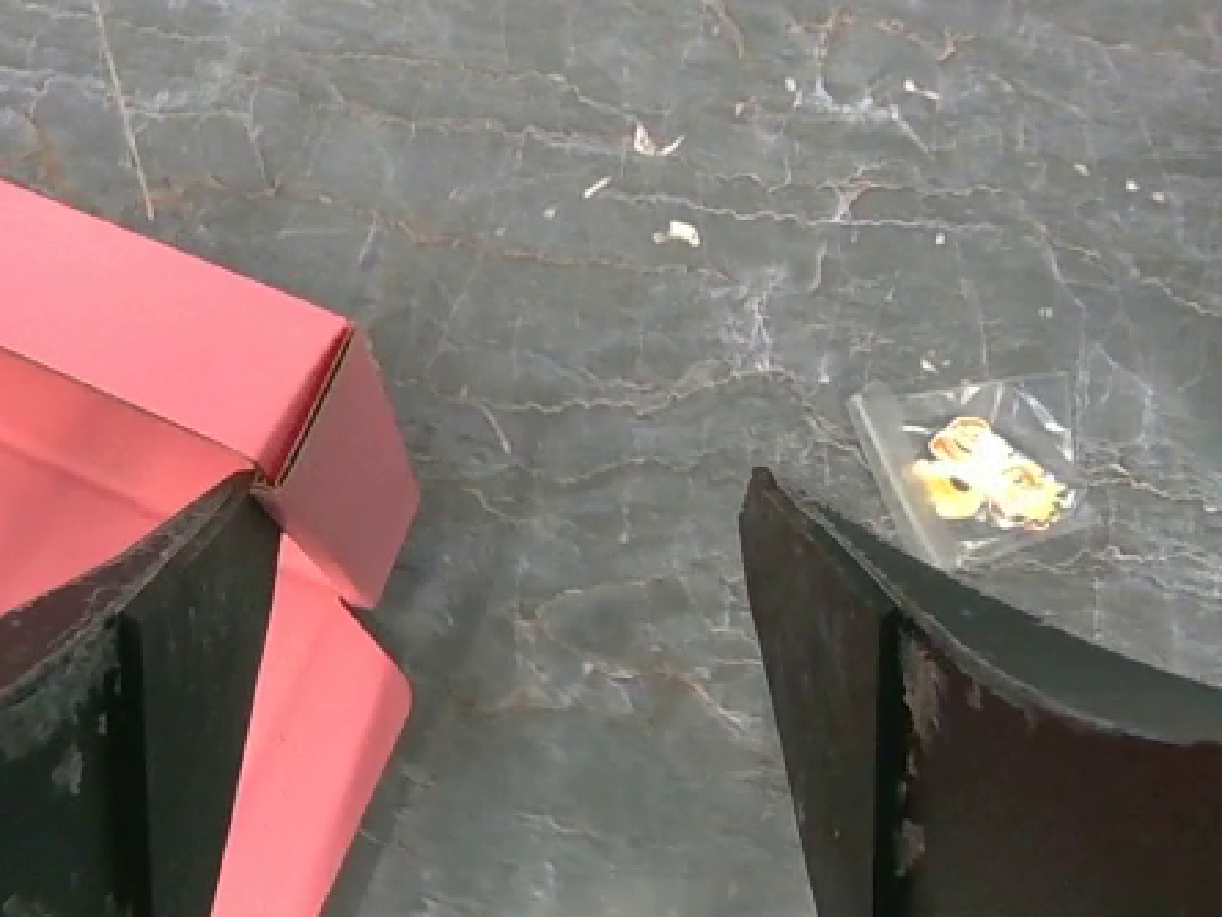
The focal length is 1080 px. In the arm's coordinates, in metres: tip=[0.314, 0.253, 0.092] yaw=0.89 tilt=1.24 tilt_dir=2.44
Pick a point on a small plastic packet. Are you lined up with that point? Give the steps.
Small plastic packet: at (973, 459)
Going straight down, the gripper lands at: (485, 586)
Error right in the picture ≈ 0.107 m
Error up in the picture ≈ 0.028 m
Picture right, in the arm's axes = (cos(yaw), sin(yaw)) = (cos(0.89), sin(0.89)) = (0.629, 0.777)
Picture up, in the arm's axes = (-sin(yaw), cos(yaw)) = (-0.777, 0.629)
Move = error right * picture right + error up * picture up = 0.107 * (0.629, 0.777) + 0.028 * (-0.777, 0.629) = (0.046, 0.101) m
Target = tip + move = (0.314, 0.253) + (0.046, 0.101) = (0.360, 0.354) m
Length of the move = sqrt(0.046^2 + 0.101^2) = 0.111 m
Lined up (within 0.02 m)? 0.111 >= 0.02, so no
